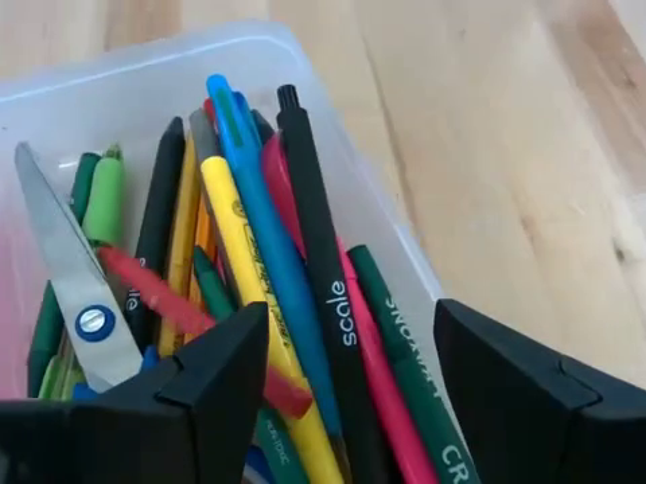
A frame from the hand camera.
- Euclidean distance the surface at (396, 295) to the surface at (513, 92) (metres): 0.118
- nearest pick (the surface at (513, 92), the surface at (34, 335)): surface at (34, 335)
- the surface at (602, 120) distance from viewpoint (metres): 0.198
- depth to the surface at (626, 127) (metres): 0.197
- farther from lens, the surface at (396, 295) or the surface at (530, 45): surface at (530, 45)
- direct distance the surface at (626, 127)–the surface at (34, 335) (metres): 0.250
